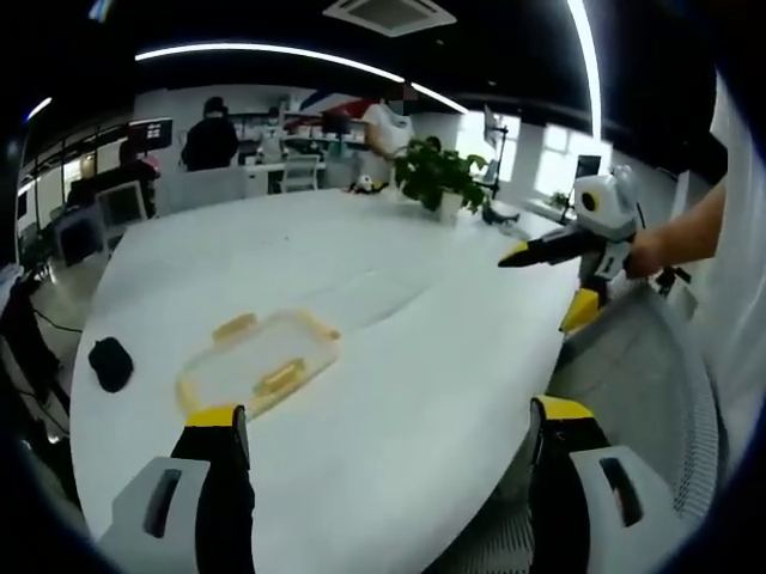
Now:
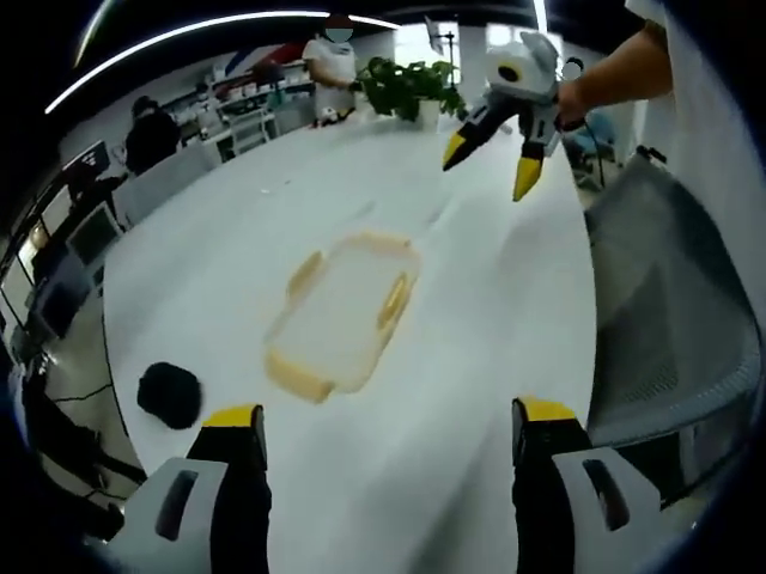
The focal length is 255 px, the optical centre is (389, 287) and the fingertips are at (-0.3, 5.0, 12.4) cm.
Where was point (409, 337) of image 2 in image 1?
[285, 415]
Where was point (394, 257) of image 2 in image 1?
[316, 342]
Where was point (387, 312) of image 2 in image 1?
[267, 386]
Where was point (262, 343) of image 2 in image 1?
[182, 369]
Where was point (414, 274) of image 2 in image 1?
[322, 364]
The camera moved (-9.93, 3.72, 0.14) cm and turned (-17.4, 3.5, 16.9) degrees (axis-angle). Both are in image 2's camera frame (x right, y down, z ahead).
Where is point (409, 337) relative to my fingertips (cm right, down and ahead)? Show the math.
Match in image 1: (285, 415)
Lens distortion: too large to triangulate
Depth by eye ≈ 22.2 cm
Right of the camera = (x − centre x) × depth ÷ focal length = (409 − 389) × 22.2 ÷ 255 = 1.7 cm
Down from the camera = (y − centre y) × depth ÷ focal length = (337 − 287) × 22.2 ÷ 255 = 4.4 cm
Offset = (right, down, depth) − fingertips = (1.7, 4.4, 22.2) − (-0.3, 5.0, 12.4) = (2.0, -0.6, 9.8) cm
If I closed now, would that point be between the fingertips? no
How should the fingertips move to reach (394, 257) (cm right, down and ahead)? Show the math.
Match in image 1: (316, 342)
Lens distortion: small
With the camera's turn undone = (316, 342) rotated by (17.4, -3.5, -16.9) degrees = (309, 286)
Disparity in x = 309 − 394 = -85 px
Pixels from centre = 309 − 389 = -80 px
Depth = (focal length × move right − pixels from centre × move ahead) ÷ disparity = (255 × (-9.93) − (-80) × 0.14) ÷ (-85) = (-2532.15 − (-11.2)) ÷ (-85) = -2520.95 ÷ (-85) = 29.7 cm
Right of the camera = (x − centre x) × depth ÷ focal length = (394 − 389) × 29.7 ÷ 255 = 0.6 cm
Down from the camera = (y − centre y) × depth ÷ focal length = (257 − 287) × 29.7 ÷ 255 = -3.5 cm
Offset = (right, down, depth) − fingertips = (0.6, -3.5, 29.7) − (-0.3, 5.0, 12.4) = (0.9, -8.5, 17.3) cm
If I closed now, would that point be between the fingertips? no
